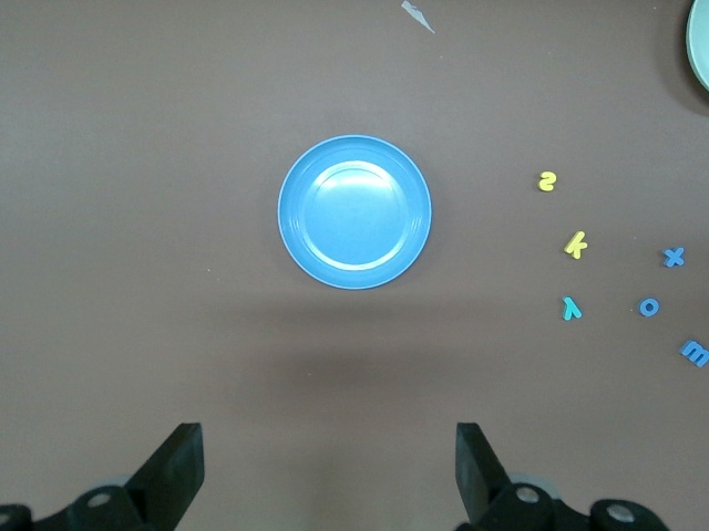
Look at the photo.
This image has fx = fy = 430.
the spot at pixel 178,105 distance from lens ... 557 mm
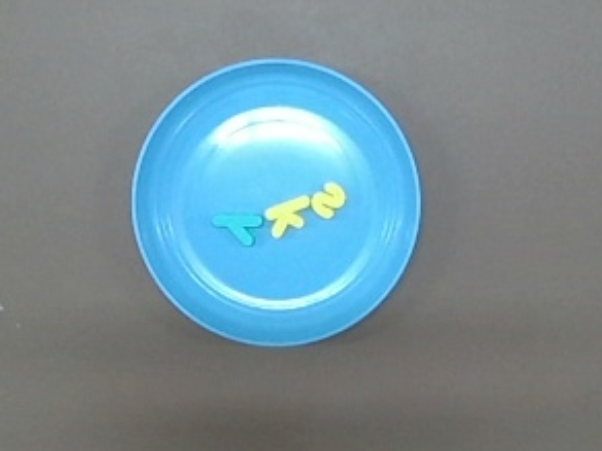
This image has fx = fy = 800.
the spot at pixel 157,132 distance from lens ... 543 mm
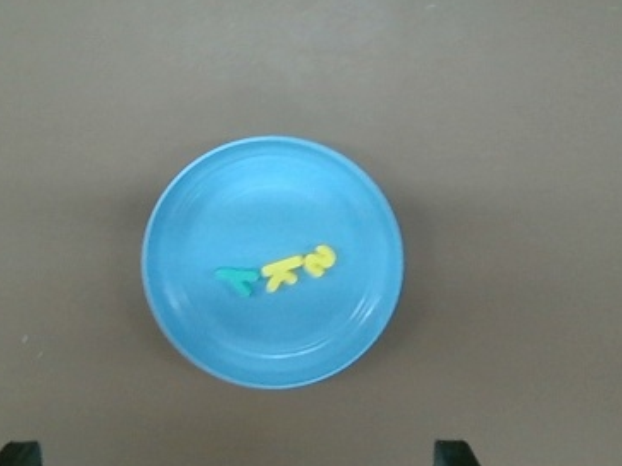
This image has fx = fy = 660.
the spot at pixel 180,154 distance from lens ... 509 mm
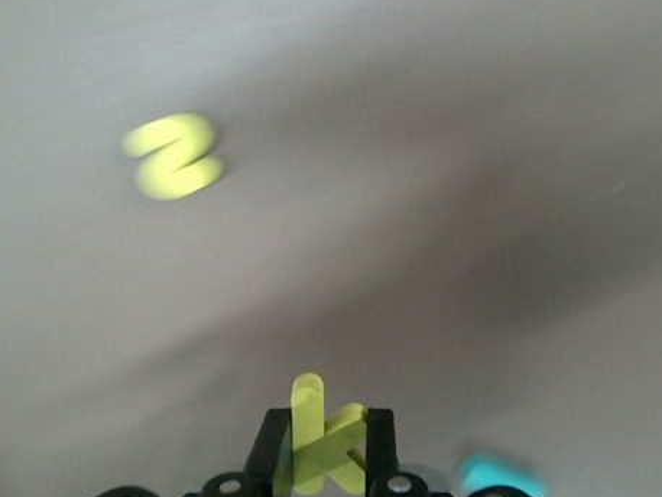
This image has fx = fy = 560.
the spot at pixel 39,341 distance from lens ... 206 mm
